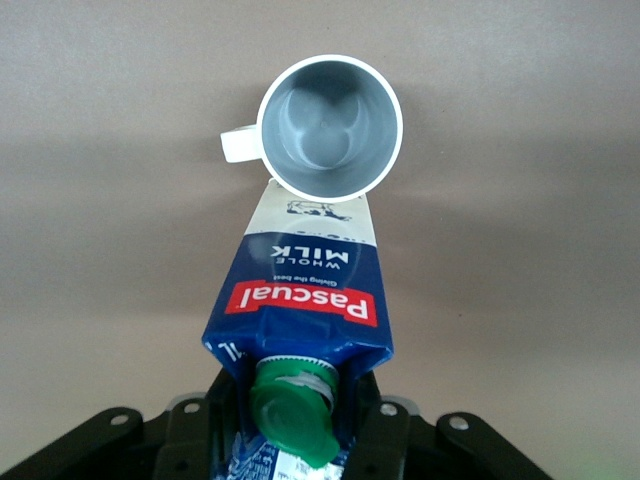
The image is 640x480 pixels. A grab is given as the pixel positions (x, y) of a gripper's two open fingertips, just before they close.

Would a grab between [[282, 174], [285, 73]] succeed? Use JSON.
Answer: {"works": false, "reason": "too_narrow"}

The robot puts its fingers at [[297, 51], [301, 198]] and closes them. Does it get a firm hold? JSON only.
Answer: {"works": true}

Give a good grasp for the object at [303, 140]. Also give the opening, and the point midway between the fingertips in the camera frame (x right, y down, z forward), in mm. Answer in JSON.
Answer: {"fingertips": [[294, 53], [308, 200]], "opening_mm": 90, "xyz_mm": [-13, -71, 244]}

